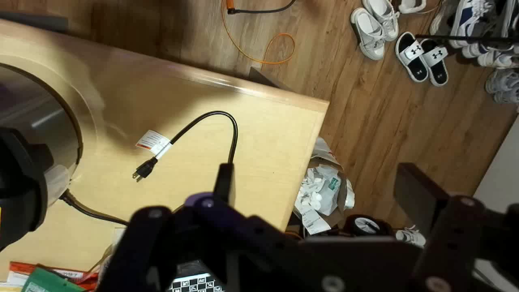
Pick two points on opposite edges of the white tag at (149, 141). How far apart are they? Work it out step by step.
Physical size ≈ 4.9 cm
Edges: (142, 137), (163, 148)
Apparent size = √((163 - 142)² + (148 - 137)²) = 24 px
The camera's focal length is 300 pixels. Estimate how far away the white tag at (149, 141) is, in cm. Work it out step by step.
Distance from the camera = focal length · physical size / apparent size = 300 · 4.9 / 24 = 61.2 cm
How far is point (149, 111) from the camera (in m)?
0.612
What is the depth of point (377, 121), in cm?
158.7
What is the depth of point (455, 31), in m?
1.271
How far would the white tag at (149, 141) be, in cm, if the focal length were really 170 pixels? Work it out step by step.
Distance from the camera = focal length · physical size / apparent size = 170 · 4.9 / 24 = 34.7 cm
